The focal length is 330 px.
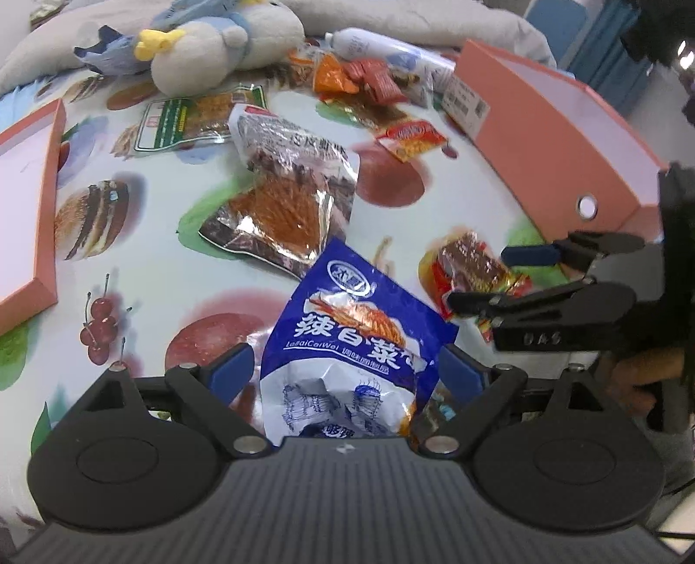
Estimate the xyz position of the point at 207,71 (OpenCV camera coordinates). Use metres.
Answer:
(-0.155, -0.223, 0.287)

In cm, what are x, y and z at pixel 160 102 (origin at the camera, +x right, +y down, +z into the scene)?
(-22.2, -20.2, 30.2)

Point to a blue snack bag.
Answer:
(347, 342)

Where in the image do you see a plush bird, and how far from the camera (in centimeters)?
[208, 44], 26.3 centimeters

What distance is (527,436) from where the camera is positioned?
0.184 feet

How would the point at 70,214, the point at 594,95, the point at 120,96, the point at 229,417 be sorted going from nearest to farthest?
the point at 229,417, the point at 70,214, the point at 120,96, the point at 594,95

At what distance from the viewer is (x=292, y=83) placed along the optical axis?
37.0 centimetres

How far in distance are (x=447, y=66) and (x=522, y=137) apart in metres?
0.190

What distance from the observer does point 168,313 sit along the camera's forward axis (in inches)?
7.46

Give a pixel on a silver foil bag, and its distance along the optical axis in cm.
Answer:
(282,200), 23.5 cm

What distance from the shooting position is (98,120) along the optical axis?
28.1 cm

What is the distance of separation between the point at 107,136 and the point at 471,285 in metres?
0.403

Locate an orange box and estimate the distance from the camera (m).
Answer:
[552, 147], 0.265 m

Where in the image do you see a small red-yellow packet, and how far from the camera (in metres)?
(411, 139), 0.346 metres

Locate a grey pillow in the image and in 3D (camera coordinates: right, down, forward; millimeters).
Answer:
(434, 21), at (179, -513, 501)

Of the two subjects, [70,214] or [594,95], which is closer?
[70,214]

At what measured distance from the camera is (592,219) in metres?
0.239

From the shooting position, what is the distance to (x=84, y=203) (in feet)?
0.728

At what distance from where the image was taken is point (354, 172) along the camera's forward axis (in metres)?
0.252

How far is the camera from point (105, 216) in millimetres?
220

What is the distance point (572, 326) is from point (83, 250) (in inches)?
13.26

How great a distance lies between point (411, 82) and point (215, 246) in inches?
13.19

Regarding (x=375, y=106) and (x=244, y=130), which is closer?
(x=244, y=130)
